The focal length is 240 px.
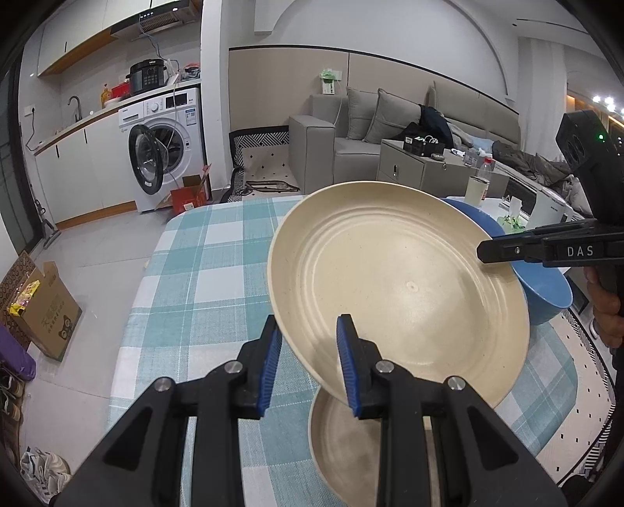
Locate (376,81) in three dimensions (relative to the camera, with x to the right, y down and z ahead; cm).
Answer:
(61.6, -165.7, 171.3)

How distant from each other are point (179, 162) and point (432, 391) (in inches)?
68.70

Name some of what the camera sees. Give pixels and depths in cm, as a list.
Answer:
- cream plate [397, 289]: 16.1 cm

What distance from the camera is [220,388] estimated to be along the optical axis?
6.4cm

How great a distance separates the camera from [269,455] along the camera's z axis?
0.165 m

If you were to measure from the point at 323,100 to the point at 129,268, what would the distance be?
6.178ft

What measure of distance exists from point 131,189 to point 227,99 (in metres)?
1.034

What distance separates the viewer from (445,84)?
5.568 ft

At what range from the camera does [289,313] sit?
12.8 cm

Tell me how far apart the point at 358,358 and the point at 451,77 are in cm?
300.6

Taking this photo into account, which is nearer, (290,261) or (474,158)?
(290,261)

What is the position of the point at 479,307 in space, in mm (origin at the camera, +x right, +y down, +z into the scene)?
(136, 39, 154)

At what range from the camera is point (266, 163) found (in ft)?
6.767

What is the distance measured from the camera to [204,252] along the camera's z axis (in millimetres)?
407

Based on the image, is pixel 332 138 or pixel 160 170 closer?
pixel 160 170

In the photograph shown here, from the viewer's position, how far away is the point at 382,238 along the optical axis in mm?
185

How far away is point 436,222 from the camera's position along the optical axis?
0.647 feet

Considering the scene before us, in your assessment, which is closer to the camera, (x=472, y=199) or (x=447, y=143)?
(x=472, y=199)
